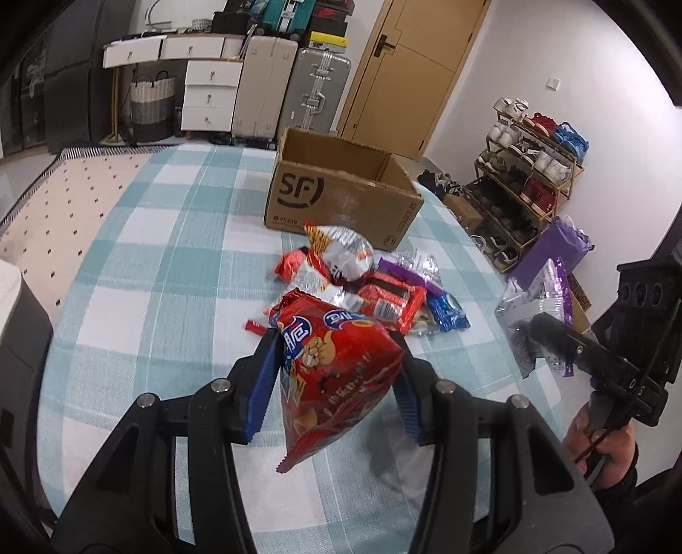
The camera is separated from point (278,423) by 0.191 m.
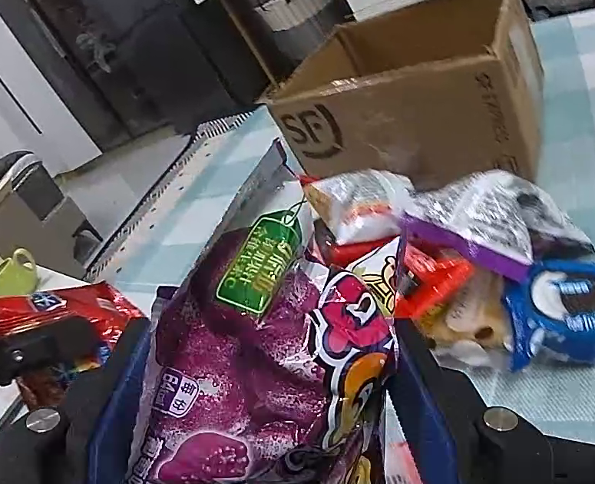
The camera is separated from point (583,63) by 0.371 m.
